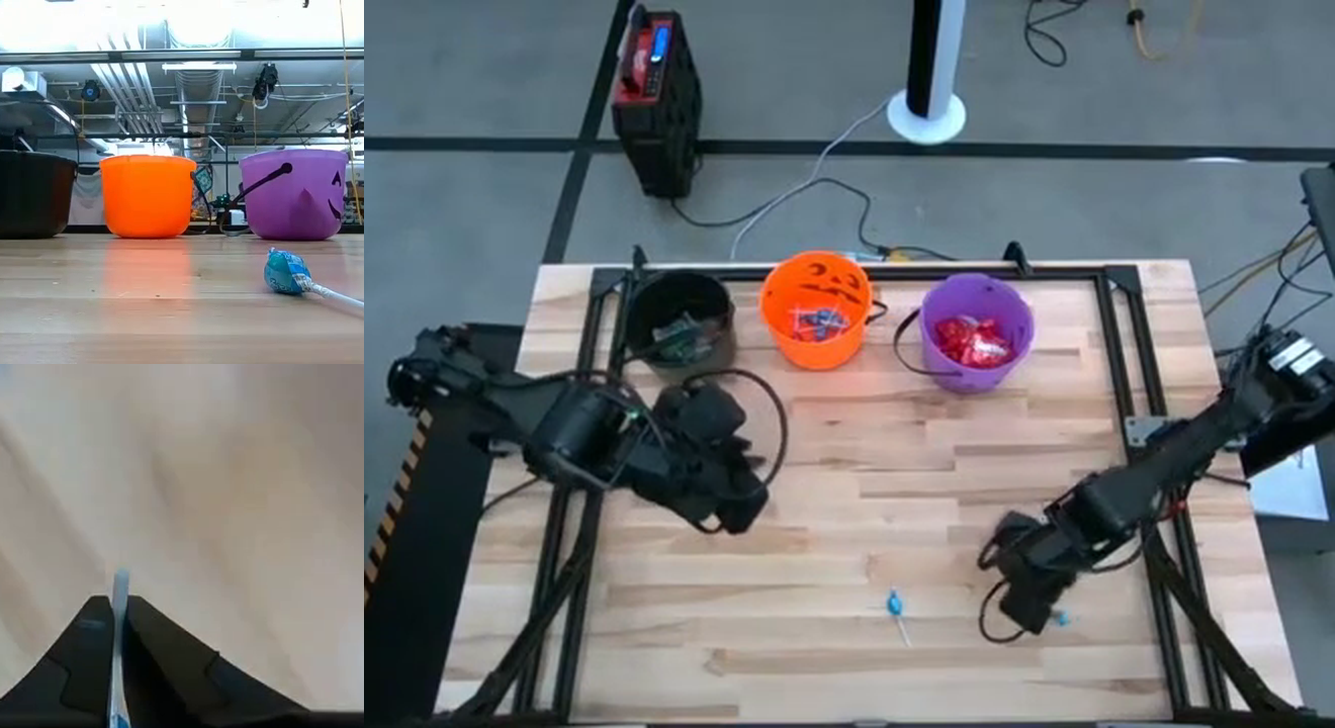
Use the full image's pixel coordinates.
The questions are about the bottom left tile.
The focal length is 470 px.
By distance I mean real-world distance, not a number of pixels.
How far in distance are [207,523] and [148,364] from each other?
64 millimetres

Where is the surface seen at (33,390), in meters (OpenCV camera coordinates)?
(-0.060, -0.064, 0.184)

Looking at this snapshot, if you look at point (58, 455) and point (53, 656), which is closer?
point (53, 656)

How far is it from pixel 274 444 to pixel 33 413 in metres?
0.095

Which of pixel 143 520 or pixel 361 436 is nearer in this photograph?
pixel 361 436

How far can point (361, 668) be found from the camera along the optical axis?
194 mm

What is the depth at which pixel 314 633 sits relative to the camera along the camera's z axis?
0.194 m

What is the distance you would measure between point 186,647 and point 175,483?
11.2 cm

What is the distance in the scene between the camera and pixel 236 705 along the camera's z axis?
64 mm

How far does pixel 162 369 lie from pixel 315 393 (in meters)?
0.052

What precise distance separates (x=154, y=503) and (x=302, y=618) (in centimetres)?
7.2

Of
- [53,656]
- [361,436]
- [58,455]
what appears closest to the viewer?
[53,656]

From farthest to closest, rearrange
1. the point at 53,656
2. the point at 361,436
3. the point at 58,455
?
1. the point at 58,455
2. the point at 361,436
3. the point at 53,656

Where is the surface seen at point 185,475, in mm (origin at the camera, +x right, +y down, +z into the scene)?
(1, -27, 184)

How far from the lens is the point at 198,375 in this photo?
171 millimetres

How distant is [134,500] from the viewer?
7.50 inches

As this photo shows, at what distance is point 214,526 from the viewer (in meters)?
0.188

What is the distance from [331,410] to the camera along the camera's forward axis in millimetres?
168

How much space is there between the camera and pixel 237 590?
7.64 inches

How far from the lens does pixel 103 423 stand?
0.601 ft

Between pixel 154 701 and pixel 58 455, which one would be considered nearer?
pixel 154 701

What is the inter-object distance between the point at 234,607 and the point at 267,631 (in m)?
0.016

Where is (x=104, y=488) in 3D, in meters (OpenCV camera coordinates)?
(-0.032, -0.023, 0.191)
